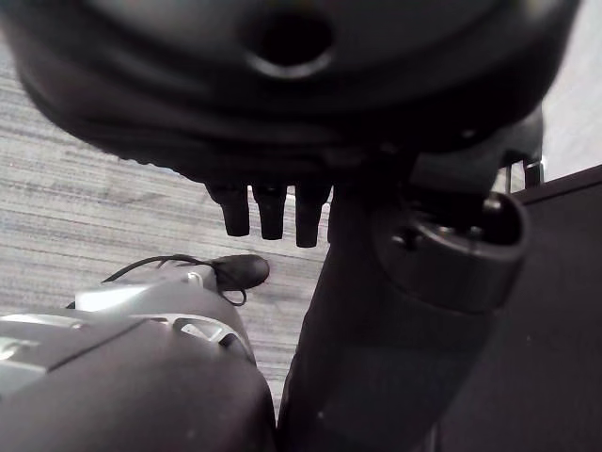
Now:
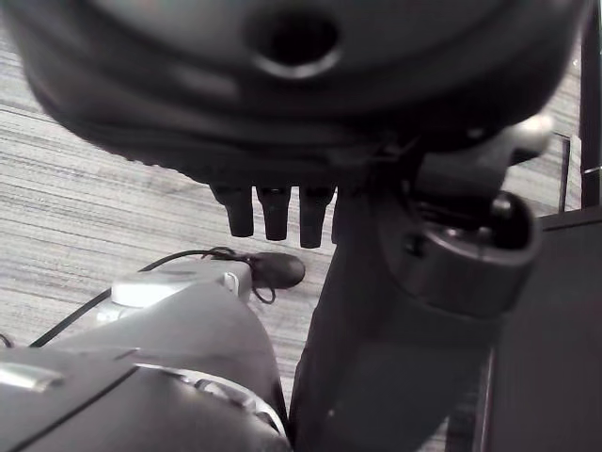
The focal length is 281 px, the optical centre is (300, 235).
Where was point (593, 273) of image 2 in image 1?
out of view
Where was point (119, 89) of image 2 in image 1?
on the gripper
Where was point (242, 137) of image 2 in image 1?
on the gripper
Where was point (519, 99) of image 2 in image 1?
on the gripper
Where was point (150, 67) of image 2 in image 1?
on the gripper
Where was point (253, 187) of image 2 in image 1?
on the gripper
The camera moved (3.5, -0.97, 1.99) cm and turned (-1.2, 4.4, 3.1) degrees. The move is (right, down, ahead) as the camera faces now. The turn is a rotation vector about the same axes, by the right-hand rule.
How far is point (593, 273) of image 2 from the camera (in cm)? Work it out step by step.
Match in image 1: out of view, so can't triangulate
Depth ≈ 51.1 cm
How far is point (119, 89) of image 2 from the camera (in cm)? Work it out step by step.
Match in image 1: it moves with the camera, so can't triangulate
Depth ≈ 4.2 cm
